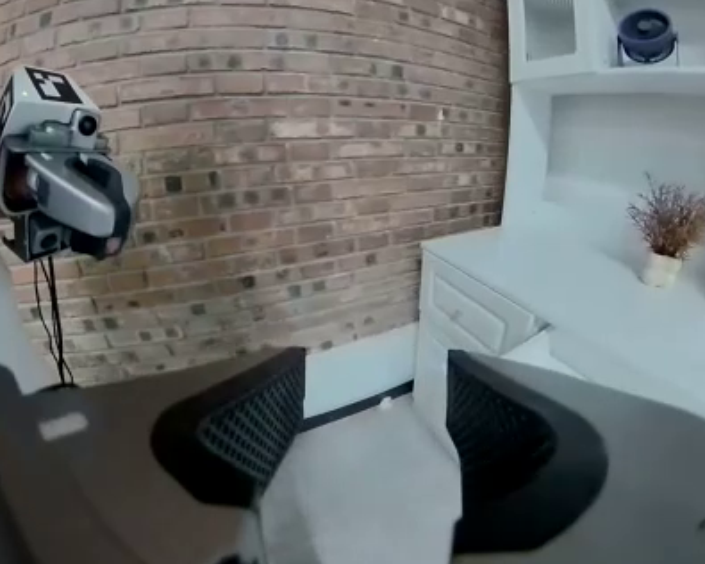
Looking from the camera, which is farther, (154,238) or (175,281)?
(175,281)

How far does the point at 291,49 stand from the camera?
1.695ft

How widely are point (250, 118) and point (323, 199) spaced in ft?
0.961

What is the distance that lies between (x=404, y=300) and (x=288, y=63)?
87.5cm

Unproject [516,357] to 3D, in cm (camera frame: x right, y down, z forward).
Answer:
(28.8, 14.7, 43.6)

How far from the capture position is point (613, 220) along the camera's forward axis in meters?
0.663

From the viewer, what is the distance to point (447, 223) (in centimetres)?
94.8

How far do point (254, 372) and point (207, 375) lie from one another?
0.014 meters

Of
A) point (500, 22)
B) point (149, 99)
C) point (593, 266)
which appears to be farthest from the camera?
point (500, 22)

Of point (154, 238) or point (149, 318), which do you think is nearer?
point (154, 238)

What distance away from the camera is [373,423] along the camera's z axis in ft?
3.582

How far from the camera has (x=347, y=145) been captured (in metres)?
0.689

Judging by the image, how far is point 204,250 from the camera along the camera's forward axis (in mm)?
688

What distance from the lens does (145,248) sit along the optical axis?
2.055 feet

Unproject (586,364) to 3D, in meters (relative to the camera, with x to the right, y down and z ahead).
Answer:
(0.448, 0.187, 0.423)

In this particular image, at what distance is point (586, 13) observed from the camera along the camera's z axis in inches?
12.47

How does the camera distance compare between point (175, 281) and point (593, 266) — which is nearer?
point (593, 266)

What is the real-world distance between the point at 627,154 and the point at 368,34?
3.008 feet

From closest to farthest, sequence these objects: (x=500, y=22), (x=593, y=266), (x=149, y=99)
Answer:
(x=149, y=99) → (x=593, y=266) → (x=500, y=22)

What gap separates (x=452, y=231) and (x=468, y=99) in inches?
19.62

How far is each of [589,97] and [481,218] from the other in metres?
0.630

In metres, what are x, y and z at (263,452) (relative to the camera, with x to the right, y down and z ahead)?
(-0.029, 0.056, 0.083)

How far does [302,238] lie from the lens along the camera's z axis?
30.46 inches
